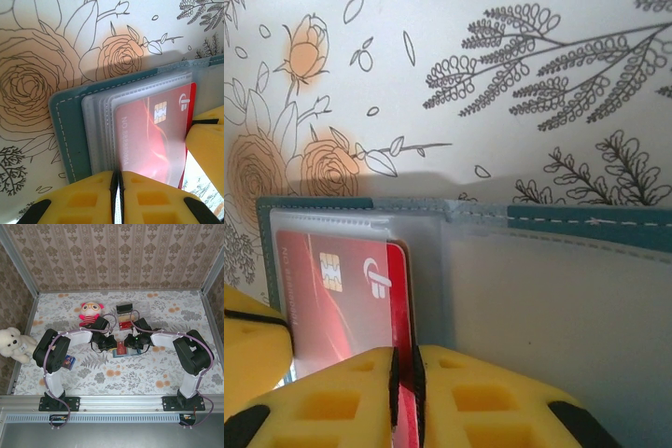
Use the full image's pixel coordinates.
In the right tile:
From the fingertips, the distance to the red credit card @ (339, 298) comes to 2.6 cm.
